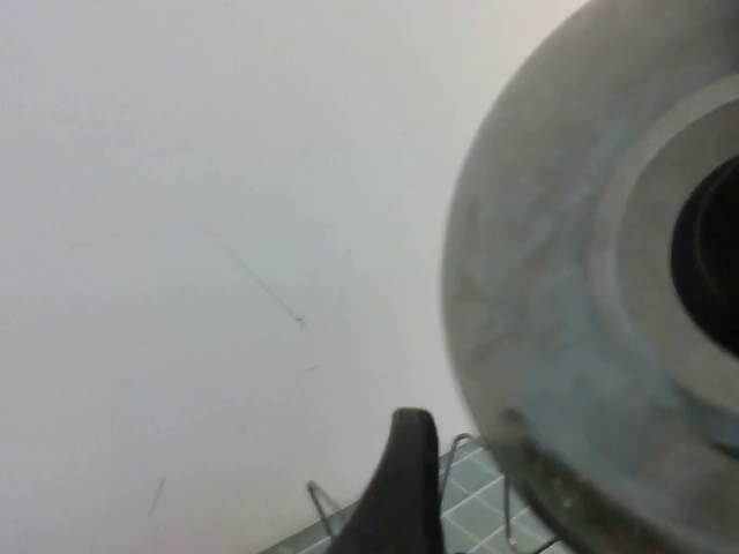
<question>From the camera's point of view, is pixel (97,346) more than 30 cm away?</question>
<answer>yes</answer>
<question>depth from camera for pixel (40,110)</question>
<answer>32.6 cm</answer>
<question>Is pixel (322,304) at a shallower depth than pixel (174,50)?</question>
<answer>no</answer>
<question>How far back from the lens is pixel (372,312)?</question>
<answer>55.0 cm</answer>
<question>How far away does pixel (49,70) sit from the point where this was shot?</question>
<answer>32.4 cm</answer>
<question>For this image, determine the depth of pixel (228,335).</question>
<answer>45.2 cm</answer>
